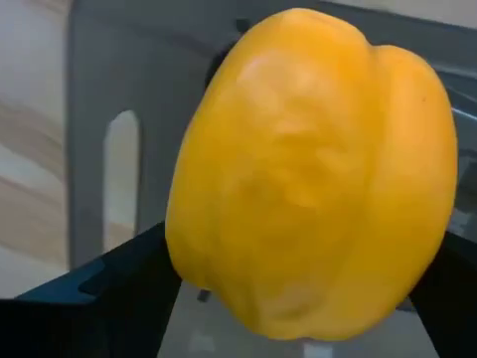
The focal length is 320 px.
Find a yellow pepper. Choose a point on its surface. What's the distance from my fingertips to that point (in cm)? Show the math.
Where the fingertips would meet: at (298, 233), depth ≈ 10.9 cm
Yellow pepper: at (311, 197), depth ≈ 7.1 cm
Ahead = object depth - fingertip depth = 7.1 - 10.9 = -3.8 cm
Right of the fingertips ≈ -0.1 cm
Down from the fingertips ≈ -1.4 cm
Distance = sqrt(ahead^2 + right^2 + down^2) = sqrt((-3.8)^2 + (-0.1)^2 + (-1.4)^2) = 4.1 cm
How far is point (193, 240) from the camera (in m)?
0.08
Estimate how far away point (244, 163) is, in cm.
7.1
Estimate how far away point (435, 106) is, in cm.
7.6
